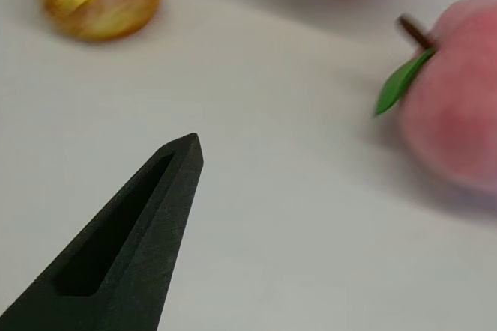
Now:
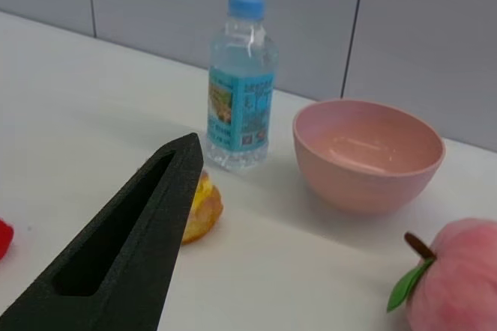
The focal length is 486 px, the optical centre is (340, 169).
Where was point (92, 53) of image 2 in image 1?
out of view
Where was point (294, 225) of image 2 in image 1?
[259, 9]
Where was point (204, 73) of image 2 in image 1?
out of view
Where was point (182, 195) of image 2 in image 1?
on the gripper
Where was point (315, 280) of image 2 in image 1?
[287, 77]
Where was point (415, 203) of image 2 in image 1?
out of view
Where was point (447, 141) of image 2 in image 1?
out of view
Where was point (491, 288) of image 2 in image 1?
out of view
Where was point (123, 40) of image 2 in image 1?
out of view
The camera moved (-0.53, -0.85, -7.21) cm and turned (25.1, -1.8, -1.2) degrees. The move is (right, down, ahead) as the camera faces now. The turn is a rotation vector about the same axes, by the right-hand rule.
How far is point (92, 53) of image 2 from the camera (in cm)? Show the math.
Match in image 1: out of view, so can't triangulate
Estimated depth ≈ 72.3 cm
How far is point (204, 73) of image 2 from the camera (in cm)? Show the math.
Match in image 1: out of view, so can't triangulate
Estimated depth ≈ 72.8 cm
